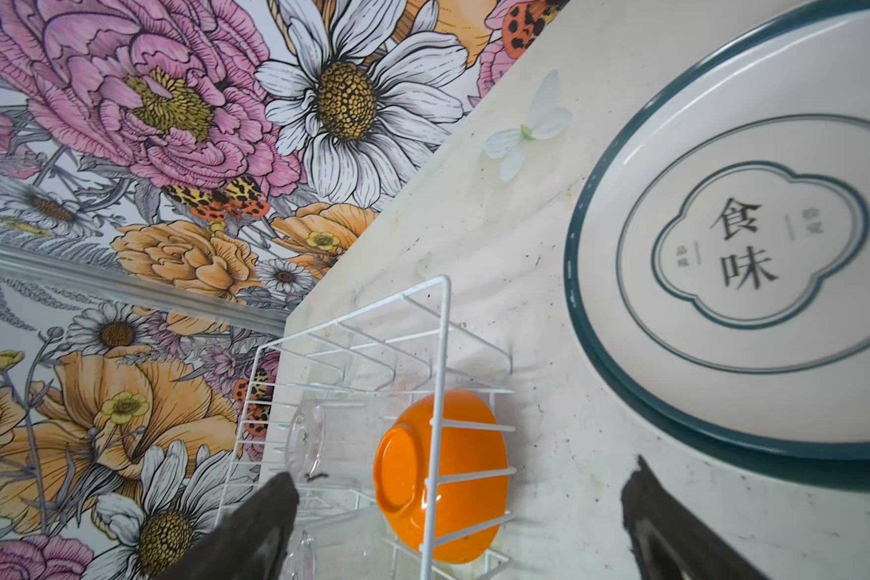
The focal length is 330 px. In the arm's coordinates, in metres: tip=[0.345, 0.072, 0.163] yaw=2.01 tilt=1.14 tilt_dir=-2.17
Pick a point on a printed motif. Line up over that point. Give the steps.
Printed motif: pixel (764, 254)
Spot straight below the gripper: (656, 476)
Error right in the image ≈ 0.079 m
Error up in the image ≈ 0.089 m
Image right, in the arm's axes = (cos(yaw), sin(yaw)) = (cos(2.01), sin(2.01)) = (-0.425, 0.905)
Image up, in the arm's axes = (-sin(yaw), cos(yaw)) = (-0.905, -0.425)
Move = error right × image right + error up × image up = 0.079 × (-0.425, 0.905) + 0.089 × (-0.905, -0.425) = (-0.114, 0.034) m
Target = tip + move = (0.345, 0.072) + (-0.114, 0.034) = (0.231, 0.106) m
Distance to move = √((-0.114)² + 0.034²) = 0.119 m
Lined up before the move (within 0.02 m)? 0.119 ≥ 0.02, so no
